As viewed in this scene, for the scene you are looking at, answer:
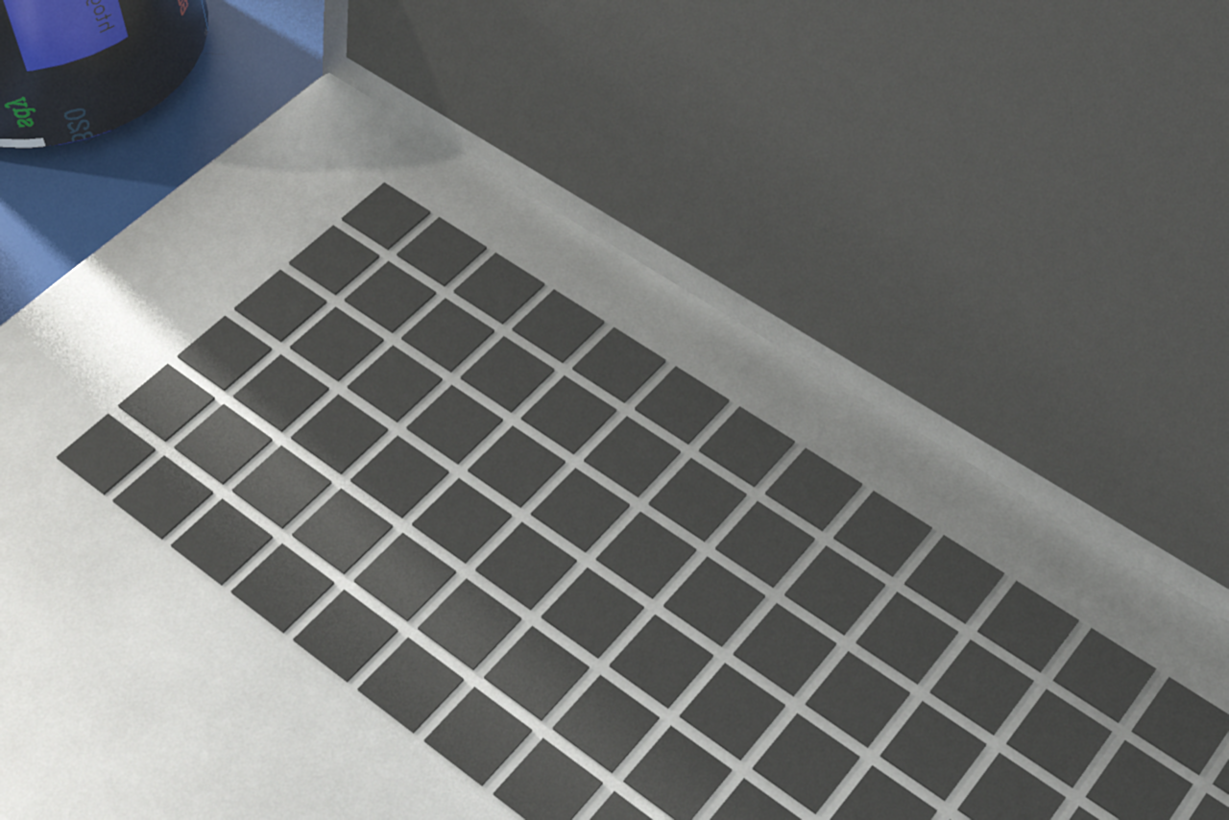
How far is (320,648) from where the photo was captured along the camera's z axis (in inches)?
15.71

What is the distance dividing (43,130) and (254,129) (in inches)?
2.19

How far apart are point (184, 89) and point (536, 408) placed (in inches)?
6.17

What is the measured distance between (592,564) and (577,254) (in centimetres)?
9.1

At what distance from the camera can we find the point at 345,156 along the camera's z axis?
1.595ft

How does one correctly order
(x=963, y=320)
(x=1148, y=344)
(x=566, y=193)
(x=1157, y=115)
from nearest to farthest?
(x=1157, y=115) < (x=1148, y=344) < (x=963, y=320) < (x=566, y=193)

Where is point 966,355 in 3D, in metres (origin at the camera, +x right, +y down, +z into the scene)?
(0.078, -0.012, 0.413)

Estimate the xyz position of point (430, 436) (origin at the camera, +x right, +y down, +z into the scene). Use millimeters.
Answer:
(-43, 6, 432)

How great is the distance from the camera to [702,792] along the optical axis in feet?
1.248

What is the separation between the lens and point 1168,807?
37.9 cm

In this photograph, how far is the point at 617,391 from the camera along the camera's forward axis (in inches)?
17.34

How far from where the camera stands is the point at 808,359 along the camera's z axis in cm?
44.6

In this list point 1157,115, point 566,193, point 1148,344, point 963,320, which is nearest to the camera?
point 1157,115

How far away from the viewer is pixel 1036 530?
0.420 meters

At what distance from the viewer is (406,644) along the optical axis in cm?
40.0

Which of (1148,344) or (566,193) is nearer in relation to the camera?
(1148,344)

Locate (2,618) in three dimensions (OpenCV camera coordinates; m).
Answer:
(-0.133, 0.045, 0.404)

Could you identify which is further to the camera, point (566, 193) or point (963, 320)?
point (566, 193)

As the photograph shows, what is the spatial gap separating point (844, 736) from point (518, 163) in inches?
6.82

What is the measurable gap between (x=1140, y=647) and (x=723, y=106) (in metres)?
0.151

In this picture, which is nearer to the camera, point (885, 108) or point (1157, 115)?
point (1157, 115)

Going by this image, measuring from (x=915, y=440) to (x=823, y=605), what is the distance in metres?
0.051

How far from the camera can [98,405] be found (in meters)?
0.438
